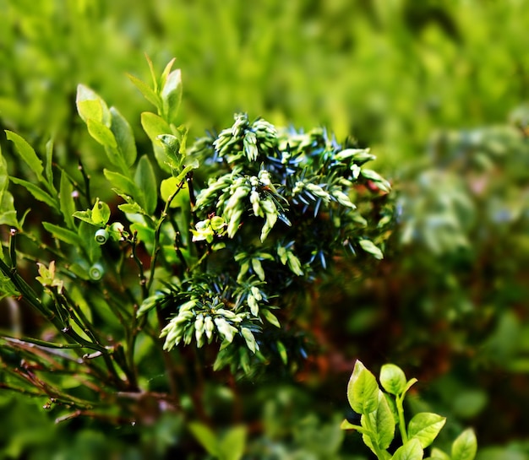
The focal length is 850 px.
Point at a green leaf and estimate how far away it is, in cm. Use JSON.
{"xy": [123, 137], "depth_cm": 30.8}
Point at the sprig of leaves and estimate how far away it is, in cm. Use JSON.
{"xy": [392, 416], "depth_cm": 28.8}
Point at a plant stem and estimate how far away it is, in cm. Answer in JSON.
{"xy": [401, 418], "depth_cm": 29.8}
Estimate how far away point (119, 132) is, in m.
0.308
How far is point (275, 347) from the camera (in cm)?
31.6
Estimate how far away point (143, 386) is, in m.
0.338
